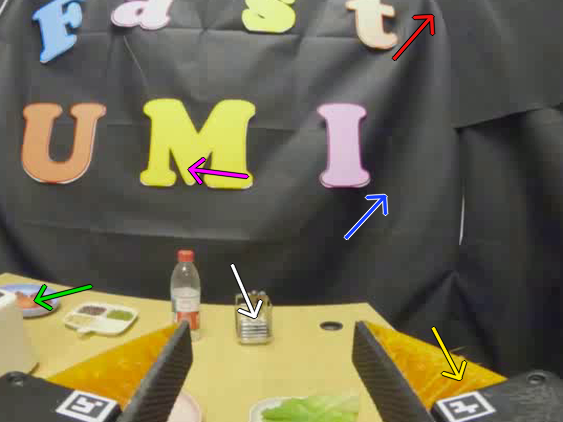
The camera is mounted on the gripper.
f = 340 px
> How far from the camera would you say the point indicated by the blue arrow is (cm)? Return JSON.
{"value_cm": 107.3}
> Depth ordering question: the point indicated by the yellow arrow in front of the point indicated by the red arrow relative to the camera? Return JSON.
{"value": true}
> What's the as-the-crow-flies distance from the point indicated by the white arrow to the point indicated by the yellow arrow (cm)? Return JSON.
{"value_cm": 63.9}
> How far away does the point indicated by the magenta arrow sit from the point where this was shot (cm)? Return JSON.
{"value_cm": 99.2}
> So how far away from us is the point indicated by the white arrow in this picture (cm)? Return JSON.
{"value_cm": 68.9}
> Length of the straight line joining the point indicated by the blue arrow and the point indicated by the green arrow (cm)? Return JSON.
{"value_cm": 108.7}
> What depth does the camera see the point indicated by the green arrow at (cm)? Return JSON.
{"value_cm": 64.9}
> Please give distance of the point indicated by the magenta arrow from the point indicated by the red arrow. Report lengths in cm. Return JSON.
{"value_cm": 112.7}
